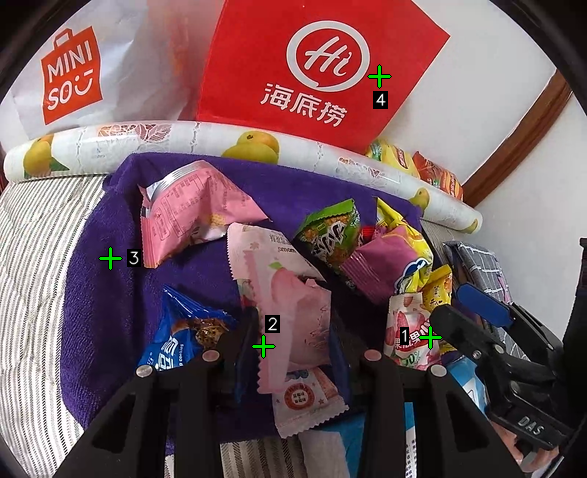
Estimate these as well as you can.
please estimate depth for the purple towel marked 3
From where the picture was taken, the purple towel marked 3 is about 103 mm away.
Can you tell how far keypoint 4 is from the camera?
Looking through the camera, keypoint 4 is about 174 mm away.
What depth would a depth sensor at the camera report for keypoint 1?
The scene depth at keypoint 1 is 136 mm.
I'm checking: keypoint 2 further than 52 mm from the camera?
yes
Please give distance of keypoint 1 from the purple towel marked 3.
The segment joining keypoint 1 and the purple towel marked 3 has a length of 223 mm.
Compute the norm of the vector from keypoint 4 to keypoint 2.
In the real scene, keypoint 4 and keypoint 2 are separated by 271 mm, point to point.
